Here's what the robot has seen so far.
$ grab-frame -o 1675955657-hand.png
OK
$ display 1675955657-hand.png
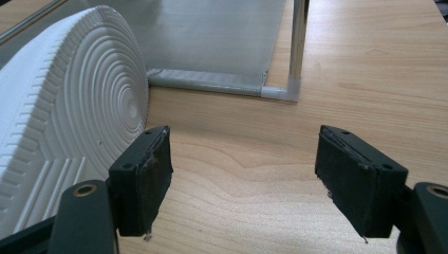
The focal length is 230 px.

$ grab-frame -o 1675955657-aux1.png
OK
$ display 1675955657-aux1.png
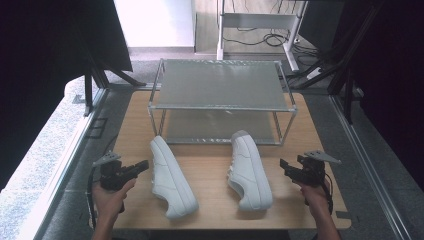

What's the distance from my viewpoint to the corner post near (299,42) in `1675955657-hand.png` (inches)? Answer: Roughly 6.9 inches
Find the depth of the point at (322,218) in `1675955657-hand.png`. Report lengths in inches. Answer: Roughly 6.2 inches
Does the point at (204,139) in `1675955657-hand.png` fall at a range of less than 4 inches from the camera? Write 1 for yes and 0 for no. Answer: 0
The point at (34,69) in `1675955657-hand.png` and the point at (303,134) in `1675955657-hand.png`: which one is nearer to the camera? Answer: The point at (34,69) in `1675955657-hand.png`
